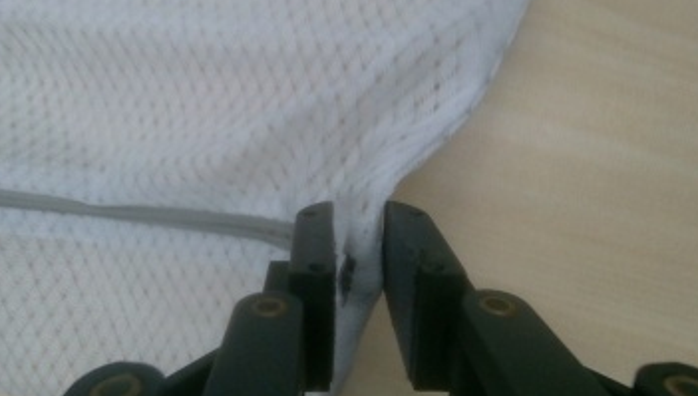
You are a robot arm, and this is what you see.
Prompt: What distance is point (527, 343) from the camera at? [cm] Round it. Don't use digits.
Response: Six centimetres.

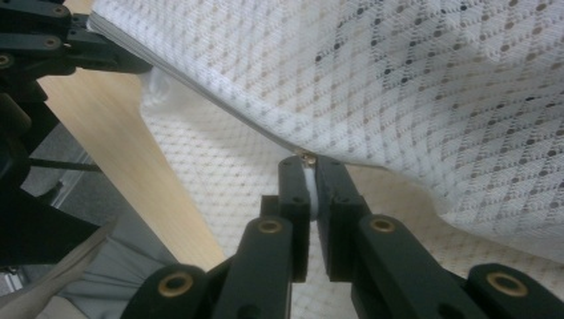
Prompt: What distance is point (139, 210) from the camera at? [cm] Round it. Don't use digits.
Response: Twenty-four centimetres.

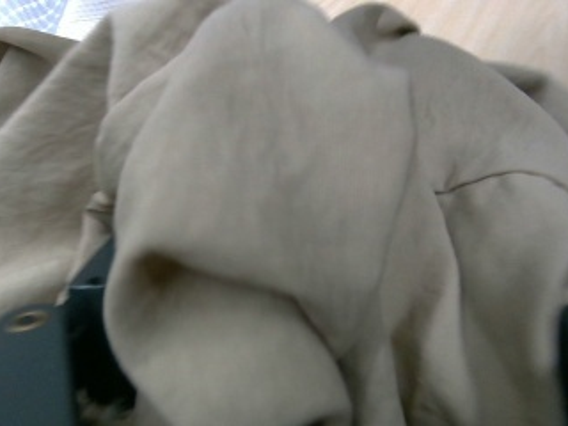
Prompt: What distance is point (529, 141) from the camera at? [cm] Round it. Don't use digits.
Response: Nine centimetres.

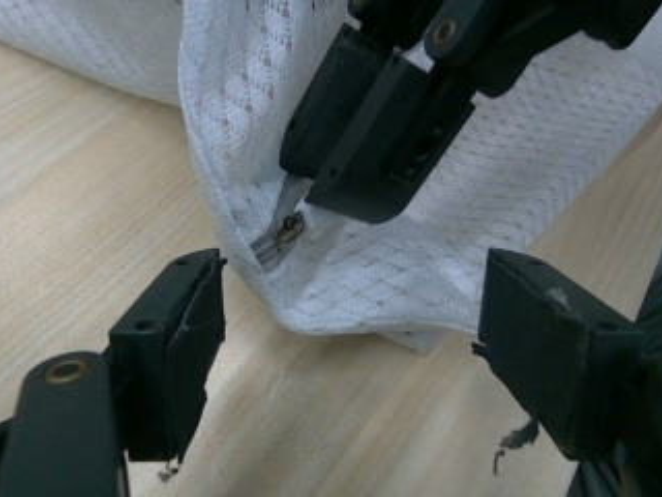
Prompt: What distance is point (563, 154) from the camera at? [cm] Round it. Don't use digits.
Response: Seventeen centimetres.

